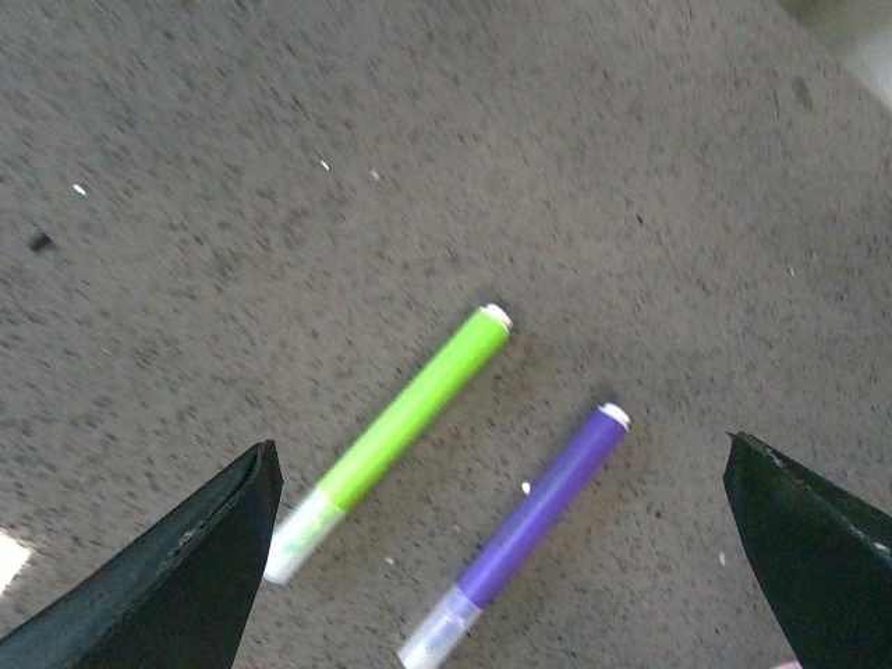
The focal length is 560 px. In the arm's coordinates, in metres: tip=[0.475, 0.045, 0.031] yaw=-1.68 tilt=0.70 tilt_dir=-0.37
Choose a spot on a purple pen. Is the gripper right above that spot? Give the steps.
Purple pen: at (438, 634)
Spot straight below the gripper: (401, 439)
Offset right in the image ~ 0.018 m
Offset up in the image ~ -0.074 m
Image right, in the arm's axes = (cos(yaw), sin(yaw)) = (cos(-1.68), sin(-1.68)) = (-0.109, -0.994)
Image up, in the arm's axes = (-sin(yaw), cos(yaw)) = (0.994, -0.109)
Move = offset right * image right + offset up * image up = 0.018 * (-0.109, -0.994) + (-0.074) * (0.994, -0.109) = (-0.076, -0.010) m
Goal = tip + move = (0.475, 0.045) + (-0.076, -0.010) = (0.399, 0.035) m
Length of the move = sqrt((-0.076)**2 + (-0.010)**2) = 0.077 m
Lined up (within 0.02 m)? 0.077 >= 0.02, so no
